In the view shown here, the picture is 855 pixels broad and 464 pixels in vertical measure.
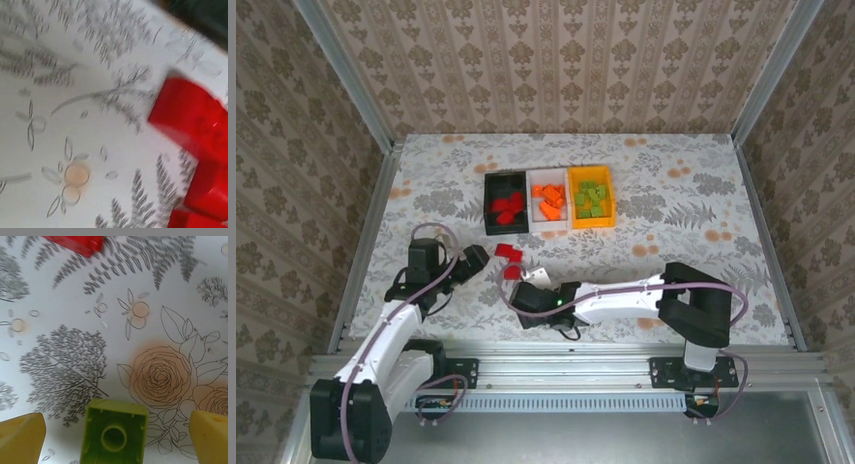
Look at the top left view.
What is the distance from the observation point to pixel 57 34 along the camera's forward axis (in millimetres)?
161

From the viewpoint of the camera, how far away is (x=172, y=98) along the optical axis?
0.600ft

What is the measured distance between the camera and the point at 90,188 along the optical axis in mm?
162

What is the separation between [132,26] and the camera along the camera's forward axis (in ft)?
0.61

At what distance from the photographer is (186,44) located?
0.677 feet

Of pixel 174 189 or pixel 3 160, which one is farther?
pixel 174 189

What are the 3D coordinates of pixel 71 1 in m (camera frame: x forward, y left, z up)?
(0.167, 0.020, 0.055)

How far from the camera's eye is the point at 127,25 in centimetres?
18.3

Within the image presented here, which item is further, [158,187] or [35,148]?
[158,187]

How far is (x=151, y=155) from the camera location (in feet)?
0.60

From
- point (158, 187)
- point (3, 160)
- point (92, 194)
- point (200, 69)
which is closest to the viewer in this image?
point (3, 160)

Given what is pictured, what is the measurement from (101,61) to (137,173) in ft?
0.20

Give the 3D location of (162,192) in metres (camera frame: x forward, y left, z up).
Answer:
(0.185, -0.028, -0.045)

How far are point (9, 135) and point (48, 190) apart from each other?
0.099ft

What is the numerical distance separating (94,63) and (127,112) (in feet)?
0.10

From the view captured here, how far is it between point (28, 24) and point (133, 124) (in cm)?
7.1

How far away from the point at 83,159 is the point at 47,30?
6.3 cm

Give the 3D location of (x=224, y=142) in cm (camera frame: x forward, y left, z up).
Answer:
(18.7, -6.5, -1.6)

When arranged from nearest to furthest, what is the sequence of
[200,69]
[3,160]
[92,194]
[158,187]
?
[3,160] → [92,194] → [158,187] → [200,69]

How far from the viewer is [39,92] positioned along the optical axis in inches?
6.04

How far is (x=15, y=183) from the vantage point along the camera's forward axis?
0.470 ft

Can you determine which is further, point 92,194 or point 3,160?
point 92,194
